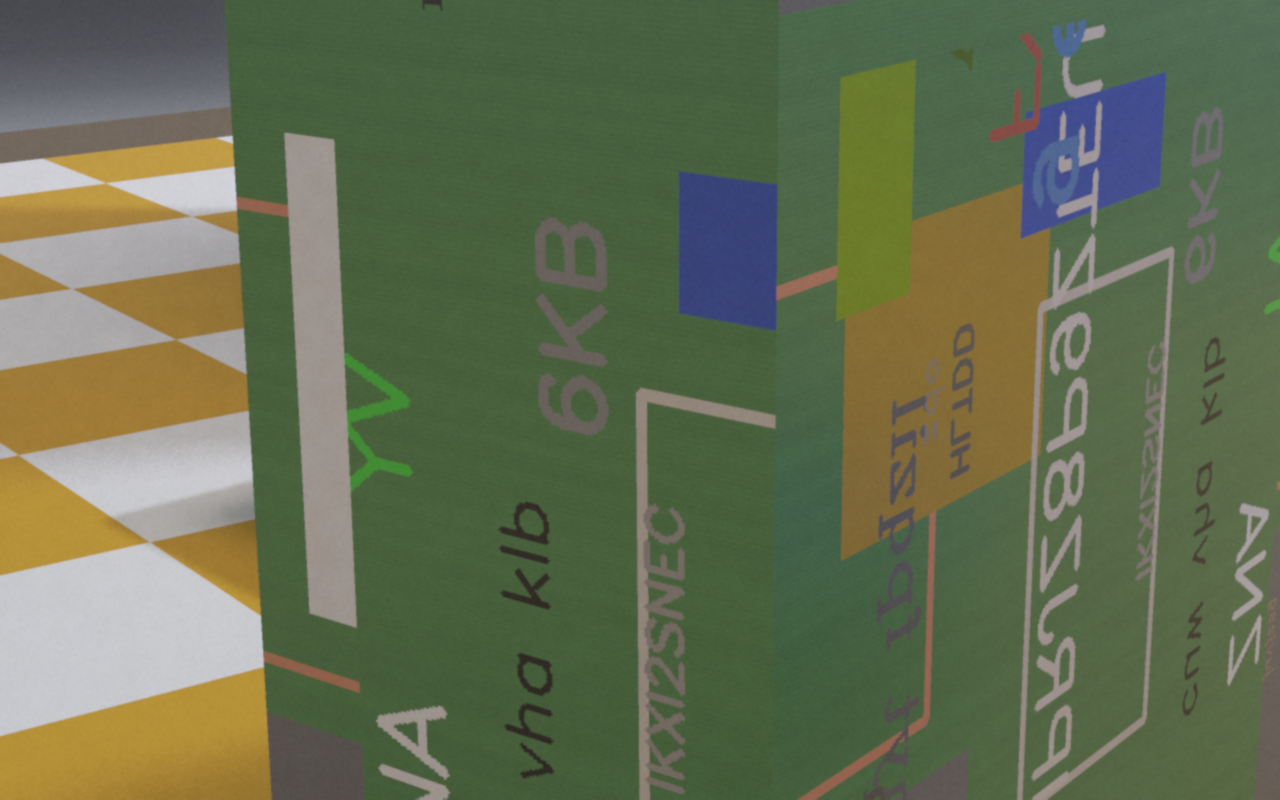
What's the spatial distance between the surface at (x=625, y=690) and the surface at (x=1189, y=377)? ~8.0 cm.
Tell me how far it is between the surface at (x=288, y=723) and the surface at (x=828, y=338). ~7.3 cm.
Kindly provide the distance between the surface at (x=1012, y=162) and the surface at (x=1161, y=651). ~7.0 cm.
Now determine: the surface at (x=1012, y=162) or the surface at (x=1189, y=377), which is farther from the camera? The surface at (x=1189, y=377).
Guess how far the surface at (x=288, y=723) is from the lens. ~22.3 cm.
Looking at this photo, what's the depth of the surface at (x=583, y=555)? ~19.5 cm.
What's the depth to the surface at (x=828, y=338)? ~18.3 cm.
